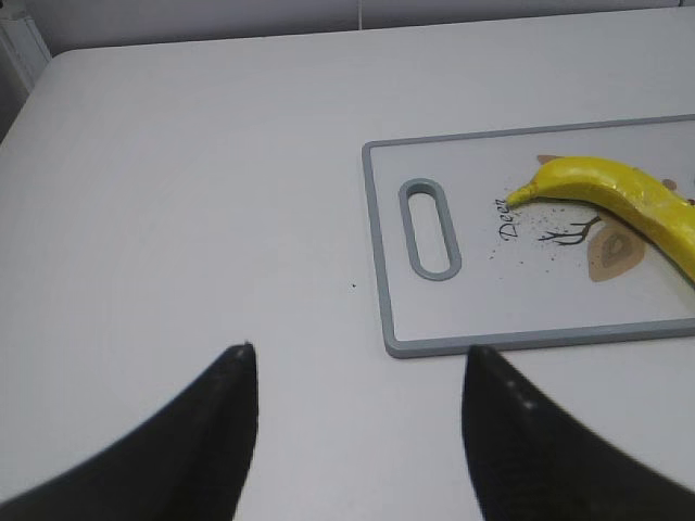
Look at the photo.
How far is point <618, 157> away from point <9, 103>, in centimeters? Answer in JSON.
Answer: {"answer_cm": 65.7}
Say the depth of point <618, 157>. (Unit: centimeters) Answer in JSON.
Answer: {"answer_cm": 48.3}
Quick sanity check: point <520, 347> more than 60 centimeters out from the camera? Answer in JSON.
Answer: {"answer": false}
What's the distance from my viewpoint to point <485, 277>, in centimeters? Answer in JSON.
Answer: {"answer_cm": 40.7}
